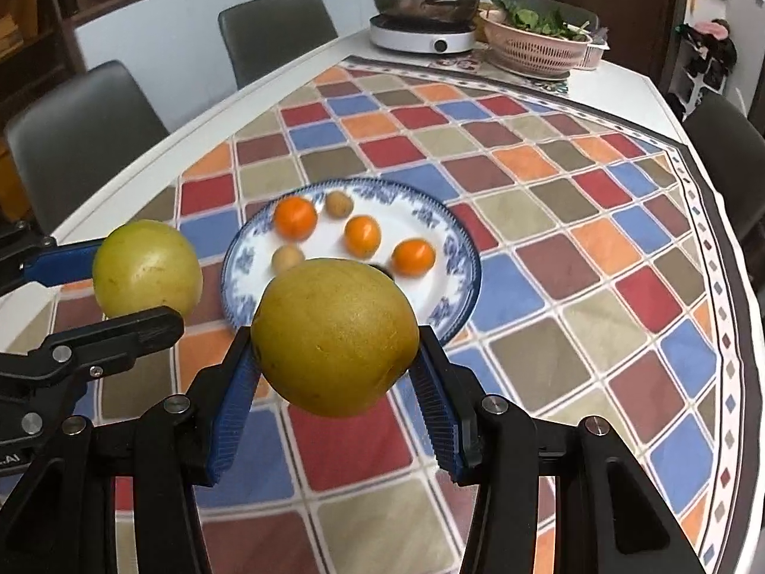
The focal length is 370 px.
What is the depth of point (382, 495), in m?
0.180
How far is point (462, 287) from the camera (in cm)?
27.2
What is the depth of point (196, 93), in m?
1.089
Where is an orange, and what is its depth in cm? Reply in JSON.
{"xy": [364, 235], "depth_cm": 30.4}
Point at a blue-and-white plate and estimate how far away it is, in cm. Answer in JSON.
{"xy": [443, 297], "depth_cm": 27.2}
